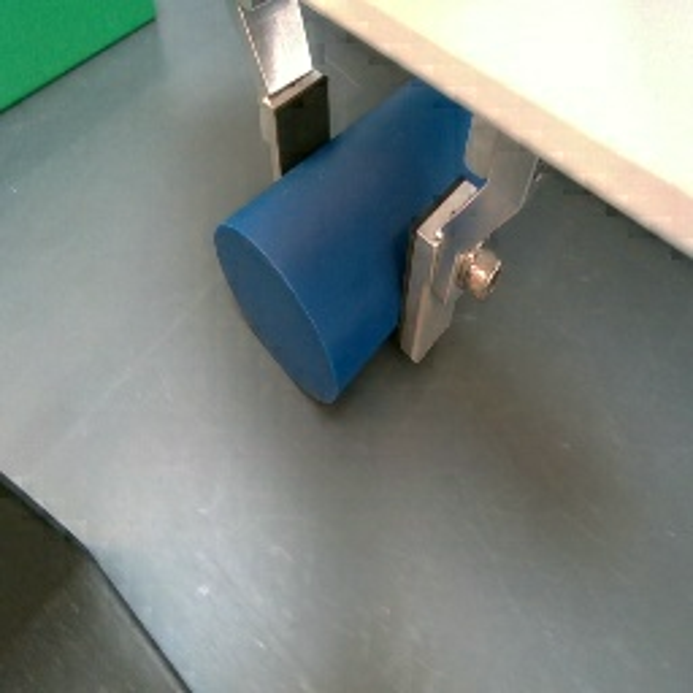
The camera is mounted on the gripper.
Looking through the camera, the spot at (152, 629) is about 10cm away.
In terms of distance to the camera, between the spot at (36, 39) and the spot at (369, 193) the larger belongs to the spot at (36, 39).
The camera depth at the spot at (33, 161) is 17cm.
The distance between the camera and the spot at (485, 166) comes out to 10cm.
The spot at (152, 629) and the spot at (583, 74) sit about 12cm from each other.
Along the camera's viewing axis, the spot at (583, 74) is 5cm out.
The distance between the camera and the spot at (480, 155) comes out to 10cm.
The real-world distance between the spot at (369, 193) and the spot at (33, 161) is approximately 14cm.
